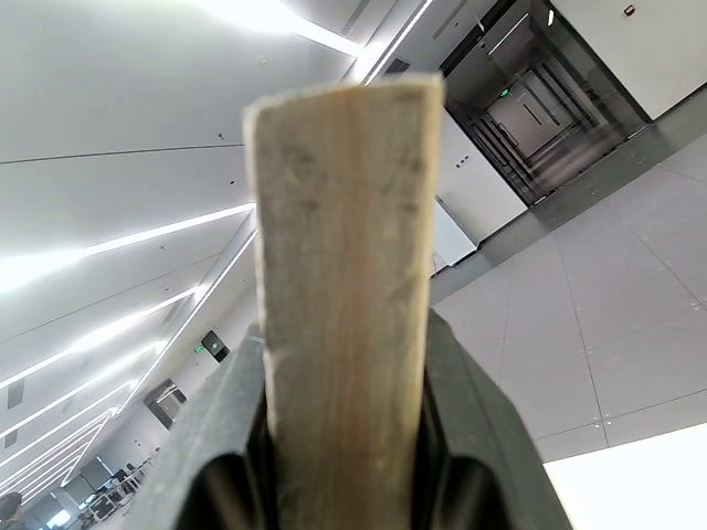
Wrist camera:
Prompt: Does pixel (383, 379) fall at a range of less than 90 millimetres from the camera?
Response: yes

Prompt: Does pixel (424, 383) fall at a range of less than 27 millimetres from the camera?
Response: no

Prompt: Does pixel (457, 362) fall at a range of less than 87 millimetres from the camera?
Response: yes

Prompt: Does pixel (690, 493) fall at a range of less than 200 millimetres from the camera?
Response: no

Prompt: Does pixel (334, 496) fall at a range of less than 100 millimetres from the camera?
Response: yes

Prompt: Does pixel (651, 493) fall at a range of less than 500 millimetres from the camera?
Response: yes

